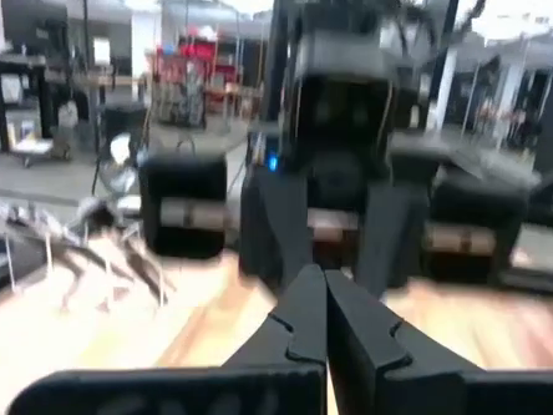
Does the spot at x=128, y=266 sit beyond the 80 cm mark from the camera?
no
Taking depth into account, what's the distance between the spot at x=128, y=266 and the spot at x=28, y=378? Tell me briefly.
Around 13 cm.
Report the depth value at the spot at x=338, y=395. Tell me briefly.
It's 8 cm away.
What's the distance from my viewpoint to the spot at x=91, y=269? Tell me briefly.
About 46 cm from the camera.
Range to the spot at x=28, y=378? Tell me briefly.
It's roughly 34 cm from the lens.
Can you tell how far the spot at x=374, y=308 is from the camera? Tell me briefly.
I'd say 8 cm.
